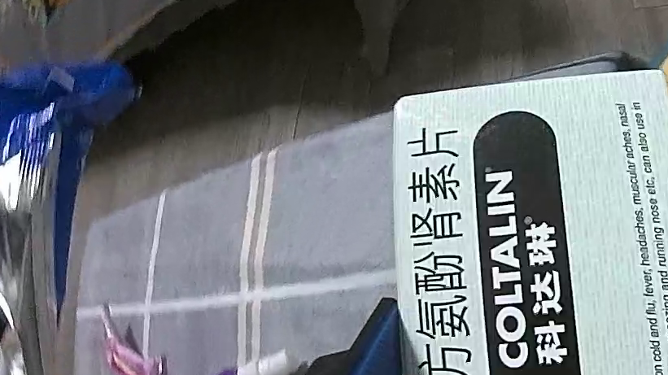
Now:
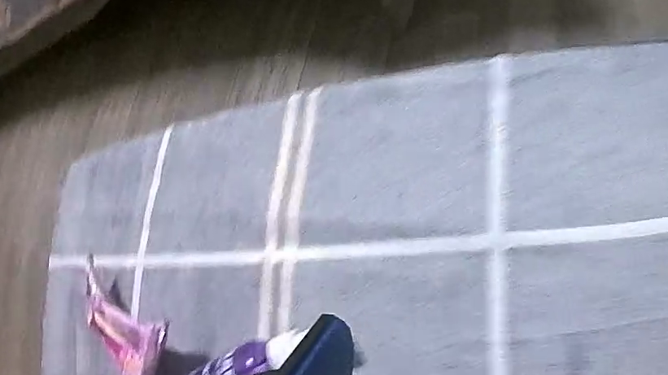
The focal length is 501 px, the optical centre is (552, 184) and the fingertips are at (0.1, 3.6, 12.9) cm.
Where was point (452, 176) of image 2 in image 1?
[383, 216]
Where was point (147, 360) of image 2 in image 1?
out of view
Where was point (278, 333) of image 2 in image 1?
[249, 361]
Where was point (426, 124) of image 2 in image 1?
[361, 171]
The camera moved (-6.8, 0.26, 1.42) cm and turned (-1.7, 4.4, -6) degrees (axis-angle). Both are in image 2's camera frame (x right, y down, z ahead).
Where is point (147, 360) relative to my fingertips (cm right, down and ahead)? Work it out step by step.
In image 1: out of view, so can't triangulate
Depth by eye ≈ 19.2 cm
Right of the camera ≈ -21.9 cm
Down from the camera ≈ 9.6 cm
Offset = (right, down, depth) - fingertips = (-21.9, 9.6, 19.2) - (0.1, 3.6, 12.9) = (-22.0, 6.0, 6.3) cm
If I closed now, would that point be between the fingertips? no
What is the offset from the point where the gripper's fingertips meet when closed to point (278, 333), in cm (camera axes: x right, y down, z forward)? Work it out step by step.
In image 1: (249, 361)
Lens distortion: too large to triangulate
Depth by eye ≈ 22.9 cm
Right of the camera ≈ -14.5 cm
Down from the camera ≈ 7.9 cm
Offset = (right, down, depth) - fingertips = (-14.5, 7.9, 22.9) - (0.1, 3.6, 12.9) = (-14.6, 4.3, 10.0) cm
If I closed now, would that point be between the fingertips? no
